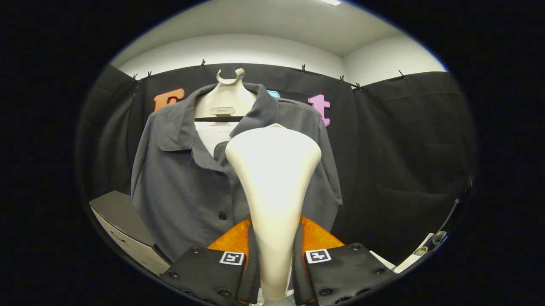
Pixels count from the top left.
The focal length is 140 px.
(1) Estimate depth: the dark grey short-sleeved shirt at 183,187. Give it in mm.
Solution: 205 mm
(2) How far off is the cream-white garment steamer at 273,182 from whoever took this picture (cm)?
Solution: 11.3 cm
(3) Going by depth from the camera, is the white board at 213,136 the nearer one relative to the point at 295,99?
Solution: yes
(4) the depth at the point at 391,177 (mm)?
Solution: 714 mm
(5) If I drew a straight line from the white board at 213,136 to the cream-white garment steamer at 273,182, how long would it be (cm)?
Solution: 17.1 cm
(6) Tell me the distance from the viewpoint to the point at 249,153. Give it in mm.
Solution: 120 mm
